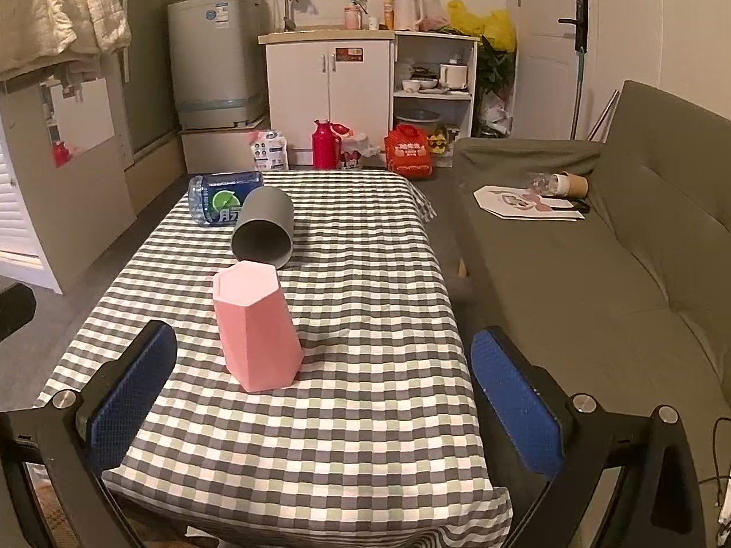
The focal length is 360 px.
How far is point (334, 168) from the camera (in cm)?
176.8
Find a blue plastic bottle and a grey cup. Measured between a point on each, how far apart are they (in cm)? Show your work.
Blue plastic bottle: at (215, 195), depth ~ 48.2 cm
Grey cup: at (263, 234), depth ~ 46.5 cm
Difference in the image plane ~ 9.0 cm
Depth difference = 48.2 - 46.5 = 1.7 cm
Total distance = sqrt(difference in the image plane**2 + depth difference**2) = sqrt(9.0**2 + 1.7**2) = 9.2 cm
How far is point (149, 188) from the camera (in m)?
1.766
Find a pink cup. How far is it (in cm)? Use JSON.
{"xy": [263, 353], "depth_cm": 25.0}
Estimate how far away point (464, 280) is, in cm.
116.7
